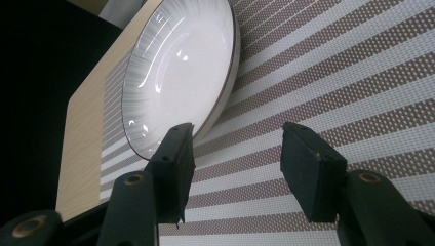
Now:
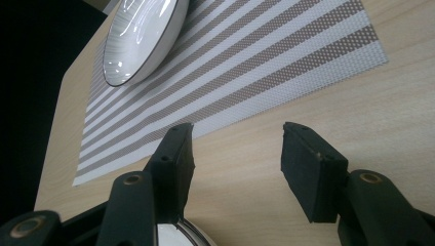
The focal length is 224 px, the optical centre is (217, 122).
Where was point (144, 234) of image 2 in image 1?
on the gripper
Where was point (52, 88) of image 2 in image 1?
[55, 101]
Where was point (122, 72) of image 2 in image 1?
[148, 131]
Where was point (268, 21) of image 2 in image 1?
[375, 111]
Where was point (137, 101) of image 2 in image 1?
hidden
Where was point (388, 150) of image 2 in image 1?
out of view
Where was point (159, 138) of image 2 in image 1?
[207, 230]
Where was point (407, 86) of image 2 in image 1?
out of view
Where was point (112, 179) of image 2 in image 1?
out of view
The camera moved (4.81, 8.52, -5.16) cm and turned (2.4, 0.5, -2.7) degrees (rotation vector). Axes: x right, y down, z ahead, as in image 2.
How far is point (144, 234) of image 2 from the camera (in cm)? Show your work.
Match in image 1: it moves with the camera, so can't triangulate
Depth ≈ 5.0 cm
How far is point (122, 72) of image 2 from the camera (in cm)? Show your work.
Match in image 1: (148, 131)
Lens distortion: small
Without the rotation = (148, 131) rotated by (-2.4, -0.5, 2.7) degrees = (145, 137)
Disparity in y = 137 − 72 = 65 px
Pixels from centre = 137 − 122 = 15 px
Depth = (focal length × move down − pixels from centre × move ahead) ÷ disparity = (224 × 8.52 − 15 × (-5.16)) ÷ 65 = (1908.48 − (-77.4)) ÷ 65 = 1985.88 ÷ 65 = 30.6 cm
